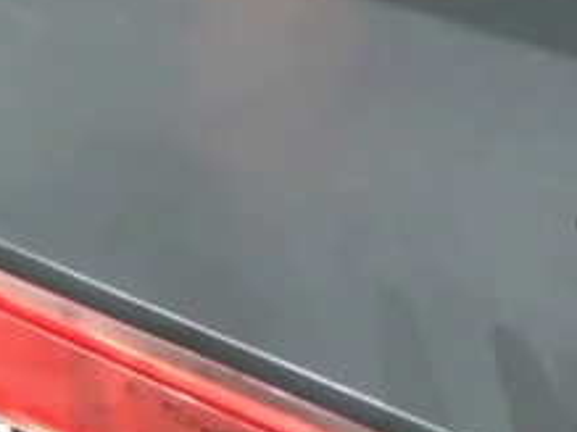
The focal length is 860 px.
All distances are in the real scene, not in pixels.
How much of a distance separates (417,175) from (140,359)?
85mm

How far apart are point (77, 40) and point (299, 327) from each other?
106mm

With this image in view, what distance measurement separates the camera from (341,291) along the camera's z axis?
0.199m

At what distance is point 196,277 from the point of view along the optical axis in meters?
0.197

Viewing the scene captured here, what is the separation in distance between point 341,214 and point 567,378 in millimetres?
62

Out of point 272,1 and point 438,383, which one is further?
point 272,1

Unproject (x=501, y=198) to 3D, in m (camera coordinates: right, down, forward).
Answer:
(0.052, -0.004, 0.219)

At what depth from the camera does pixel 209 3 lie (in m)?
0.250

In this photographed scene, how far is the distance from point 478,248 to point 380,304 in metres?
0.029

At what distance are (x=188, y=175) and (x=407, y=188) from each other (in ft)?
0.178

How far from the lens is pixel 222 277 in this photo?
0.650 ft

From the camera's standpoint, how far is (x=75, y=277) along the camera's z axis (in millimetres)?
194

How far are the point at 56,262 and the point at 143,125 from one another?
46mm

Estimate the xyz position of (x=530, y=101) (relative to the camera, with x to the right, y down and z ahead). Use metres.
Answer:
(0.064, -0.031, 0.239)

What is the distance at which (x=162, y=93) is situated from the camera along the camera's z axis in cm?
22.8

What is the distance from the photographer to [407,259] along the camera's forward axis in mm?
206

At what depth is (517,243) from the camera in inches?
8.34

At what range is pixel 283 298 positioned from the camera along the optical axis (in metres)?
0.197

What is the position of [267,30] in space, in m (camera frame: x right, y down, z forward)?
(-0.007, -0.053, 0.246)

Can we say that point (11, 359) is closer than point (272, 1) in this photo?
Yes
